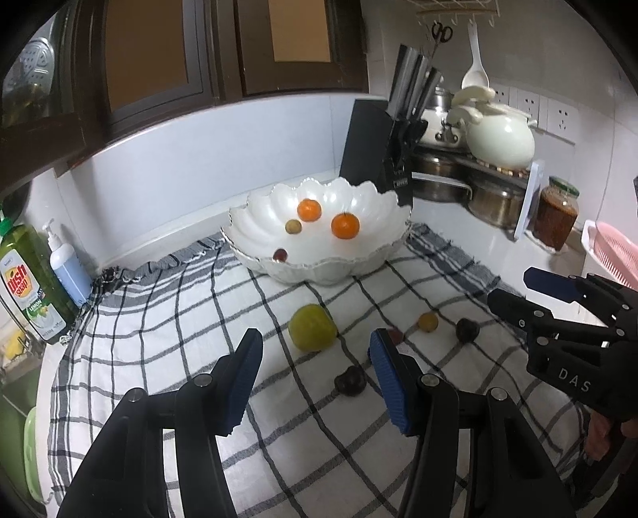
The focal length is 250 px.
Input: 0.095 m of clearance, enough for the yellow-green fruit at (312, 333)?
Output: yes
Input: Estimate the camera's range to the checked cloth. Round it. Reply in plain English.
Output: In this image, the depth of the checked cloth is roughly 0.28 m.
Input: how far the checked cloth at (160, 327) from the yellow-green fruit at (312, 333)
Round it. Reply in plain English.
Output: Between the checked cloth and the yellow-green fruit at (312, 333), the distance is 0.22 m.
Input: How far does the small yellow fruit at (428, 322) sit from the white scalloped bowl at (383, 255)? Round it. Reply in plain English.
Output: The white scalloped bowl and the small yellow fruit at (428, 322) sit about 0.09 m from each other.
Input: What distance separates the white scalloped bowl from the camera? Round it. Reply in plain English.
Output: The white scalloped bowl lies at roughly 0.28 m from the camera.
